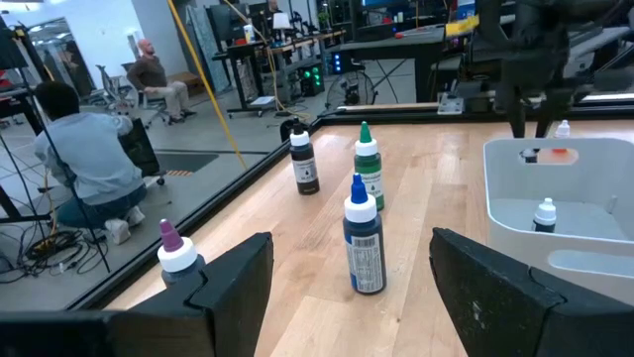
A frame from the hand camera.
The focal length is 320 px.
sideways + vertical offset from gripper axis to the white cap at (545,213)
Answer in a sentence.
It's 20.9 cm to the right and 7.9 cm down.

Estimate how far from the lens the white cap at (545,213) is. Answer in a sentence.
That's 31.0 cm.

